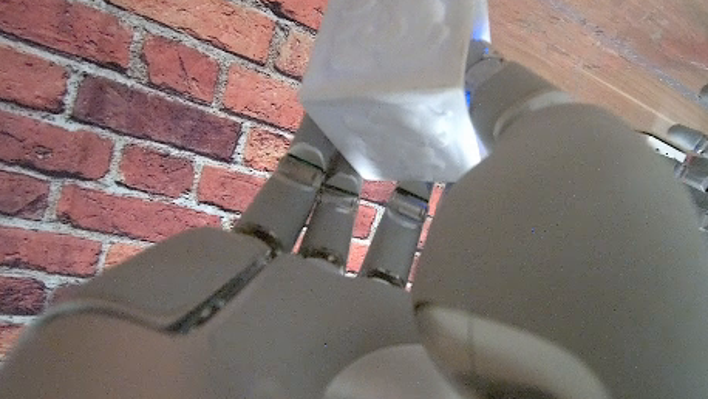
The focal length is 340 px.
What is the direct line distance between the surface at (113, 85) and the surface at (367, 223), in centimeters? Number only.
39.0
What's nearer the camera in this picture, the surface at (367, 223) or the surface at (241, 68)?
surface at (241, 68)
Determine the distance from the surface at (8, 141) to the surface at (262, 178). Give it in centimeters. Number only.
28.4
I'd like the distance from the camera to the surface at (113, 85). Give it in centimeters. Number only.
48.7
How far off is the surface at (262, 178) from whoever took this picture, in centimeters? Number only.
55.9
Estimate depth: the surface at (73, 28). Give it in centimeters. Number only.
46.4
